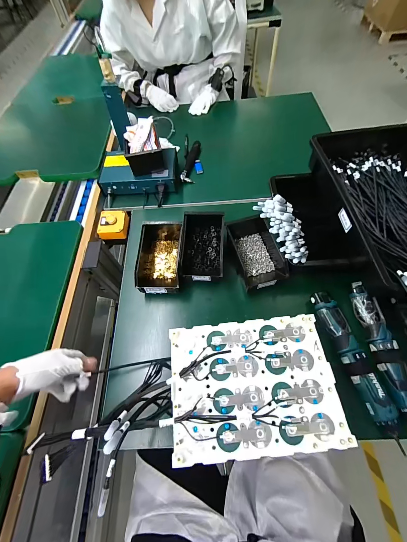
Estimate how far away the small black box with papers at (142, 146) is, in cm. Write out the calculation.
Edge pixels: (138, 119), (155, 173)
Real span ≈ 17.2 cm
Span in the image = √((155 - 138)² + (173 - 119)²) = 57 px
Focal length ≈ 230 px
Depth = focal length · real span / span in the image = 230 · 17.2 / 57 = 69.4 cm
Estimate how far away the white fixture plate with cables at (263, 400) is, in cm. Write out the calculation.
Edge pixels: (171, 461), (357, 441)
Real span ≈ 27.2 cm
Span in the image = √((357 - 171)² + (461 - 441)²) = 187 px
Depth = focal length · real span / span in the image = 230 · 27.2 / 187 = 33.5 cm
